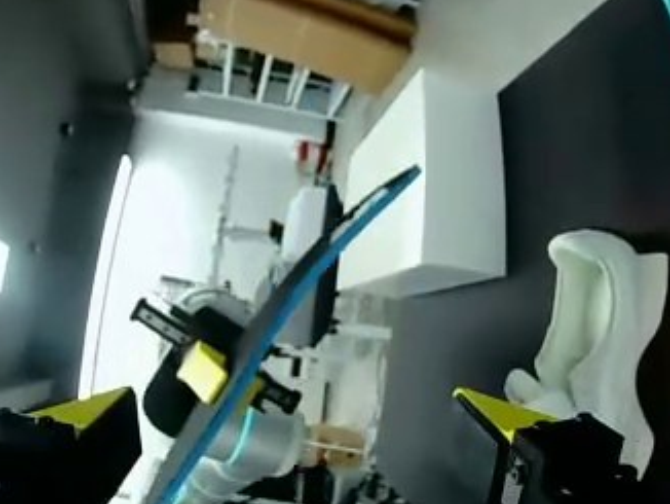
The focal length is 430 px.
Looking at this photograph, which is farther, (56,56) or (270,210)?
(270,210)

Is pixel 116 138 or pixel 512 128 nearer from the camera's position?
pixel 512 128

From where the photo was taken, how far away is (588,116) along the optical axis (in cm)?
44.9

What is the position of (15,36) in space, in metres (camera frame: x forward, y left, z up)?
(2.657, 2.711, 1.870)

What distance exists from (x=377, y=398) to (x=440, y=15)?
2755mm

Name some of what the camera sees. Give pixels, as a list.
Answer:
- insole (299, 289)

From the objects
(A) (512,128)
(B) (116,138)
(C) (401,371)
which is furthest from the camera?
(B) (116,138)

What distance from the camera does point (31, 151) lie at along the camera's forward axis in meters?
3.646

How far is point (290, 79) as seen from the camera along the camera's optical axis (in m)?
4.755

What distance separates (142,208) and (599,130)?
16.404 ft

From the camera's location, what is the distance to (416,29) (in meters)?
3.181

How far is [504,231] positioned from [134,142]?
16.726ft

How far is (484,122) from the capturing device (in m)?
0.628

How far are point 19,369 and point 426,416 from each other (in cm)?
506.4

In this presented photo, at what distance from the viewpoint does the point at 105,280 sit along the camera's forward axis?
4464 mm

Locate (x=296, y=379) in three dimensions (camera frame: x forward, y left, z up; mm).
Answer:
(3963, 345, -1197)

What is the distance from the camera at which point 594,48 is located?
0.432 meters

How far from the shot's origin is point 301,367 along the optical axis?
13.642 feet
